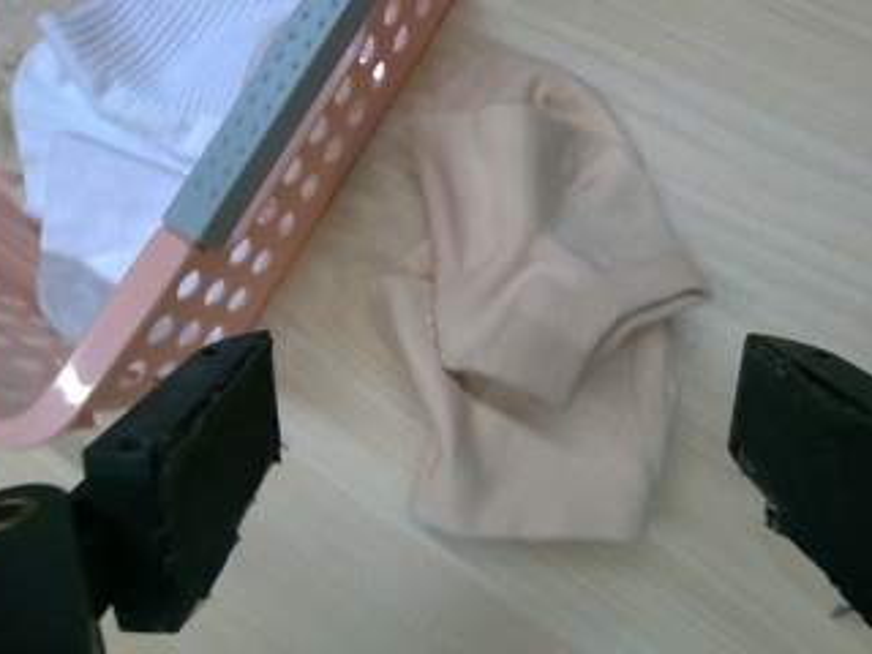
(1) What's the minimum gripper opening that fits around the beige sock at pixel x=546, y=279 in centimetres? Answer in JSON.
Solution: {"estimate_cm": 9.6}
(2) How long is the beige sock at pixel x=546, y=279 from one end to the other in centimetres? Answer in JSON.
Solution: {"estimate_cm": 16.1}
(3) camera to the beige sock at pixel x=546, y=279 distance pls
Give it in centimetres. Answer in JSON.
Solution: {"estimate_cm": 18.8}
